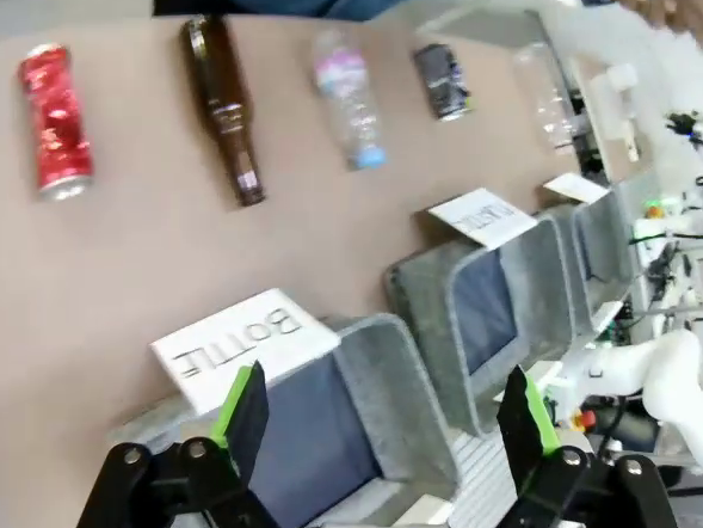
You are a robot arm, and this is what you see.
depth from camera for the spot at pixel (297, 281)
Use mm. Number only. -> 446
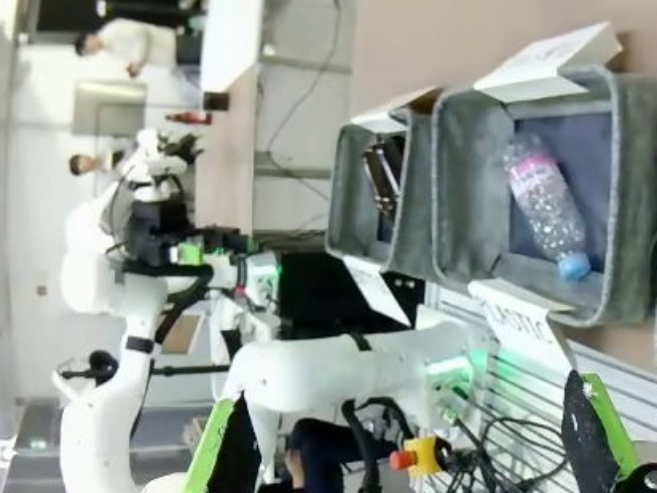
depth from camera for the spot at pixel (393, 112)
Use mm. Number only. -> 778
